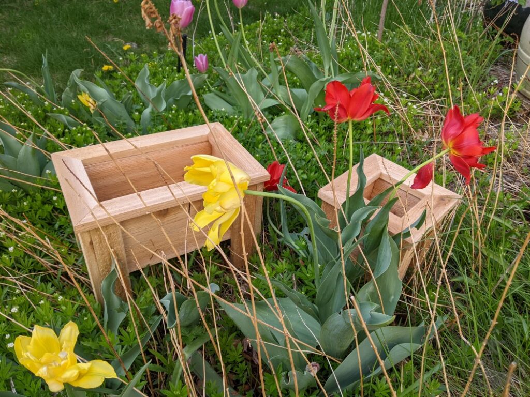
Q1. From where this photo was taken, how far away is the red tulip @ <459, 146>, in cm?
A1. 96.4 centimetres

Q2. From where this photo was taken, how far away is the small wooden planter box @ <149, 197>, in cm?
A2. 108.8 centimetres

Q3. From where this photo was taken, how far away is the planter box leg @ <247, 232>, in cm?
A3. 120.5 centimetres

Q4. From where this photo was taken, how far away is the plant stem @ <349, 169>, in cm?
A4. 101.2 centimetres

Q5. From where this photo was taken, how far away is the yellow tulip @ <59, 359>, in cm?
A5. 83.9 centimetres

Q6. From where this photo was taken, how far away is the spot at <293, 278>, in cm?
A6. 119.1 centimetres

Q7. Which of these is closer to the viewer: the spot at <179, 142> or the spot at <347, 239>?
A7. the spot at <347, 239>

